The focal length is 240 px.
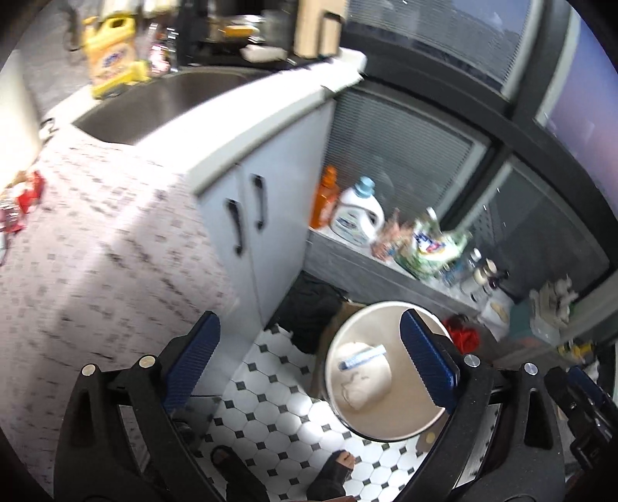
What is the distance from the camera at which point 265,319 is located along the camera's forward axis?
2.980 ft

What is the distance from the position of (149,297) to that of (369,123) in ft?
2.273

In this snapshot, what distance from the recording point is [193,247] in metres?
0.241

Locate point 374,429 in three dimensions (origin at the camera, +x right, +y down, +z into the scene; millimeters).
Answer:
(117, 325, 319)

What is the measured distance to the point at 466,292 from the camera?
0.789m

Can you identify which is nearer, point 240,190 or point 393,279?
point 240,190

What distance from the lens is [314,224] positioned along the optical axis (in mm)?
865

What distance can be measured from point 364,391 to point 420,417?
18.5 centimetres

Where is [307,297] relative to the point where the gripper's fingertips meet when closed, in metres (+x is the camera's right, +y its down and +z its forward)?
(-0.004, 0.199, 0.957)

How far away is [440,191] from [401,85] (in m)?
0.360

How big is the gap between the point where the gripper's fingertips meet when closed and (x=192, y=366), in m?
0.071

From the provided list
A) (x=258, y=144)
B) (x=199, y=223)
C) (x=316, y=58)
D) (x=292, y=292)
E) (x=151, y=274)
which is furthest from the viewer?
(x=292, y=292)

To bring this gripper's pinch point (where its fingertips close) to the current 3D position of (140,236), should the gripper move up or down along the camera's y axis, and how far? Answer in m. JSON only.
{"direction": "up", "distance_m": 0.043}

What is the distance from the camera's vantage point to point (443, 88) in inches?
16.31

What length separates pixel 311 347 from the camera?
978mm

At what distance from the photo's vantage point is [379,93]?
53.8cm

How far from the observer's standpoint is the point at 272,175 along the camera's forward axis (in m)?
0.384

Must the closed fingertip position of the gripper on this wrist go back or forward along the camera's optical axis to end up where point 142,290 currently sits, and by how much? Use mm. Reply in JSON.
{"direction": "forward", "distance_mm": 52}

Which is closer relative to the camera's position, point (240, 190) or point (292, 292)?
point (240, 190)

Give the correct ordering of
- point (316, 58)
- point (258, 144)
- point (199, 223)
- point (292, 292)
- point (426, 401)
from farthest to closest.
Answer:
1. point (292, 292)
2. point (316, 58)
3. point (426, 401)
4. point (258, 144)
5. point (199, 223)

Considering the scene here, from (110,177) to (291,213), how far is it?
44.7 cm

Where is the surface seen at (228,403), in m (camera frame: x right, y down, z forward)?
(-0.334, 0.656, 0.797)

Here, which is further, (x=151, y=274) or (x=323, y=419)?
(x=323, y=419)

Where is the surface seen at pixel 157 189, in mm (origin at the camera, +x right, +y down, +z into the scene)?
(-127, -48, 166)

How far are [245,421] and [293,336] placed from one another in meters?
0.449

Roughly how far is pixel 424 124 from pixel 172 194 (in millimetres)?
647

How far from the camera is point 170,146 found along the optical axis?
199 millimetres
